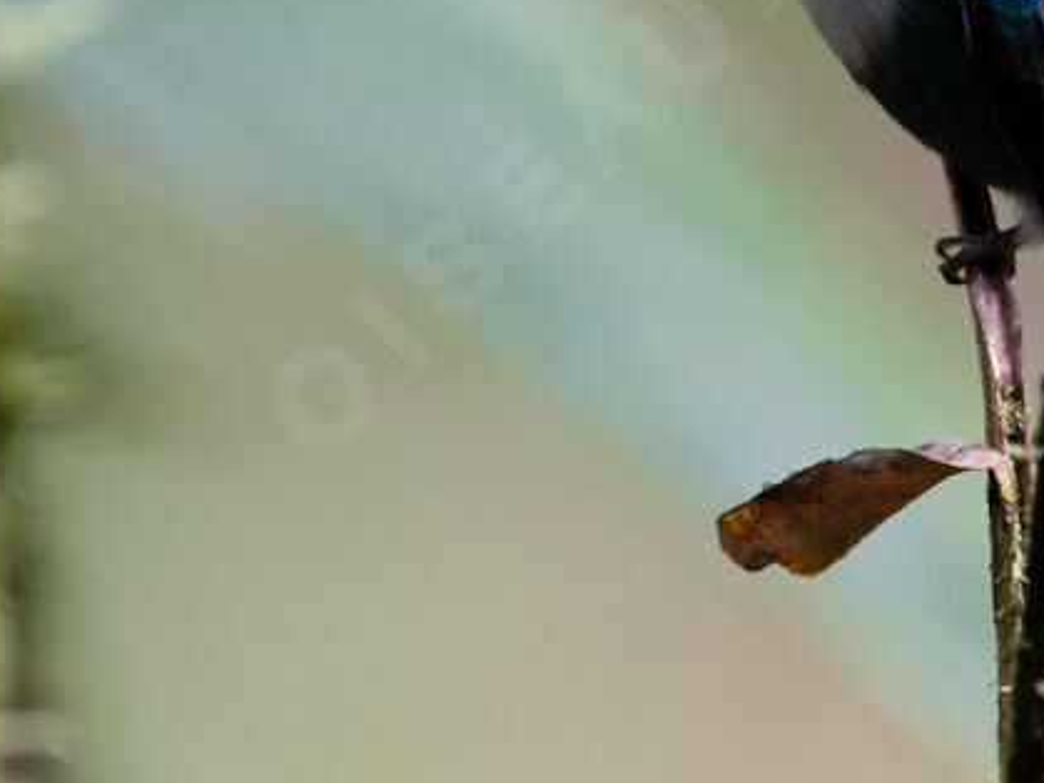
Width across the thin brown twig at (1000, 427), please. Report lengths in meters. ~0.003 metres
Report the depth value at the hummingbird at (1012, 16). Report lengths in meters. ~0.297 metres
